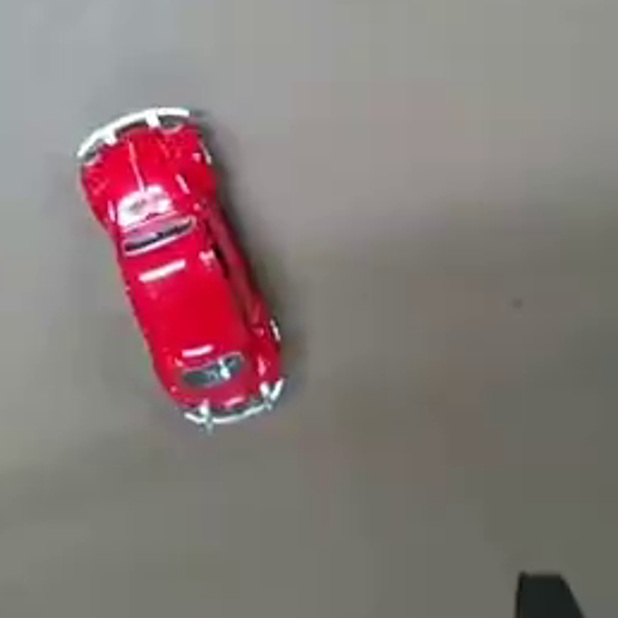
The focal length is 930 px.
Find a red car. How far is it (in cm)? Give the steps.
Pixel: (144, 166)
Edge pixels: (124, 116), (242, 417)
Size in the image = √((242 − 124)² + (417 − 116)²) = 323 px
Real size ≈ 11.8 cm
Depth = focal length × real size ÷ size in the image = 930 × 11.8 ÷ 323 = 34.0 cm
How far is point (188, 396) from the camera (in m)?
0.336
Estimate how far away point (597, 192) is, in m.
0.343
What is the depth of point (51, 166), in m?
0.346
